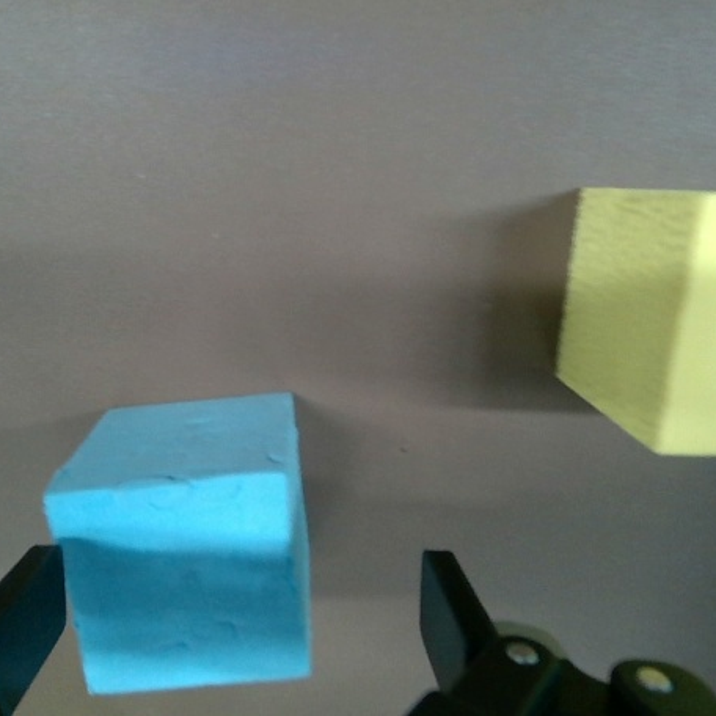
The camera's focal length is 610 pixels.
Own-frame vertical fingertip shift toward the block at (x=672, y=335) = up
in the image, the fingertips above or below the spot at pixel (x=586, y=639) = above
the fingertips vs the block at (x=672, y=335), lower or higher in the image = lower
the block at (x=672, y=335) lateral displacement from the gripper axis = right by 9.5 centimetres
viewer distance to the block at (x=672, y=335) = 13.3 centimetres
